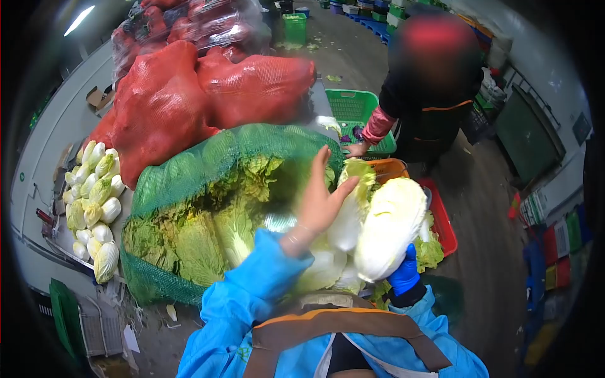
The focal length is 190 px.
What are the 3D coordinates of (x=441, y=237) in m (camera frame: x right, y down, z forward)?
(1.057, 0.402, 1.177)

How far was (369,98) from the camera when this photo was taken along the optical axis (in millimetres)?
1333

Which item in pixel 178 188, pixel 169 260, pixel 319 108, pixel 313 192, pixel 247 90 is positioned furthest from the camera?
pixel 319 108

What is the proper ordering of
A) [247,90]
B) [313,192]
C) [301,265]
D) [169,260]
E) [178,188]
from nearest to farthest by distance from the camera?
[301,265]
[313,192]
[169,260]
[178,188]
[247,90]

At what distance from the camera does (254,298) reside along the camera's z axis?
244mm

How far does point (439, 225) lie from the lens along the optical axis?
4.010 ft

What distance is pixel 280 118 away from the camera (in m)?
0.73

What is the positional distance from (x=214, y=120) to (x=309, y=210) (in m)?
0.56

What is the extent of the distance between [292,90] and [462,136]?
2703 millimetres

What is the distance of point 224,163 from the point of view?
46.5 cm

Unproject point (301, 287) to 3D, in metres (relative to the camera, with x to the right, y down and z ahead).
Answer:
(-0.007, 0.271, 0.461)

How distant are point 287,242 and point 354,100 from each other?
1.40 m

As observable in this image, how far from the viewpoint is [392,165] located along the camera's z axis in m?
0.98

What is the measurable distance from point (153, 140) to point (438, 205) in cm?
175.3

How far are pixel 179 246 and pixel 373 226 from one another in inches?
17.54

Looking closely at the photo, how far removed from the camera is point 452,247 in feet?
3.34

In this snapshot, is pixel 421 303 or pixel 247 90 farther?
pixel 247 90

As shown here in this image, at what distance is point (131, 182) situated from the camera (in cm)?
51.4

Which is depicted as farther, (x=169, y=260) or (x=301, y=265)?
(x=169, y=260)

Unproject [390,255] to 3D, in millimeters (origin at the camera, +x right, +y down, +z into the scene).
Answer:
(131, 108, 262)

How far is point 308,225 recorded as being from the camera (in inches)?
10.92

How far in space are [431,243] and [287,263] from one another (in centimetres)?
77.2

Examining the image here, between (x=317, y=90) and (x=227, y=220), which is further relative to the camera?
(x=317, y=90)
